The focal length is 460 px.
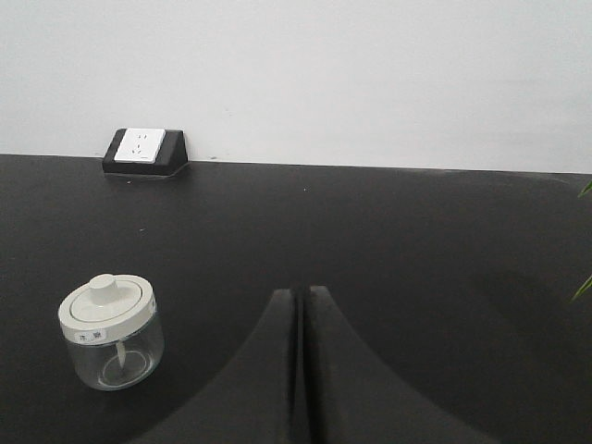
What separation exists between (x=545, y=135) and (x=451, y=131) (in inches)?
6.27

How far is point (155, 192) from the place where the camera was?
2.721ft

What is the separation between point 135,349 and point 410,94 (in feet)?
2.10

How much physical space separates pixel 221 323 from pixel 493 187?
53.6cm

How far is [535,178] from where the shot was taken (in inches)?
32.24

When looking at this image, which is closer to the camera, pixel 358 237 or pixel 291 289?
pixel 291 289

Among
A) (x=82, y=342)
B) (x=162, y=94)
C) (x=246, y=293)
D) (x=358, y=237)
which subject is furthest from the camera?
(x=162, y=94)

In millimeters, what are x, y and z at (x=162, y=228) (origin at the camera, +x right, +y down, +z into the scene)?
(-204, 32, 703)

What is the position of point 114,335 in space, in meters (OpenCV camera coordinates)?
(-0.154, 0.108, 0.390)

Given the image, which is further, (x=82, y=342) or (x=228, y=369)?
(x=82, y=342)

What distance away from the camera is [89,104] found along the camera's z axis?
3.202 ft

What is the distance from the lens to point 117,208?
0.78m

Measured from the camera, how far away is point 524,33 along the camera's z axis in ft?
2.47

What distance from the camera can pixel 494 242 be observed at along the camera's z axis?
0.63m

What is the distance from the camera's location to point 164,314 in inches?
20.49

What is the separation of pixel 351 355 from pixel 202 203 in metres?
0.72

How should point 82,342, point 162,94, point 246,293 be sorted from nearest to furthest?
point 82,342 → point 246,293 → point 162,94

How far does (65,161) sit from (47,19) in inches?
11.39

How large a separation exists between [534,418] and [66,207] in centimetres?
74.1

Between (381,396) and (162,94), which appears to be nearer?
(381,396)

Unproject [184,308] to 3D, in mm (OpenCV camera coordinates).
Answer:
(-128, 116, 529)

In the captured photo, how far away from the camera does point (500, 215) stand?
704 mm

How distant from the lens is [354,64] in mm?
825
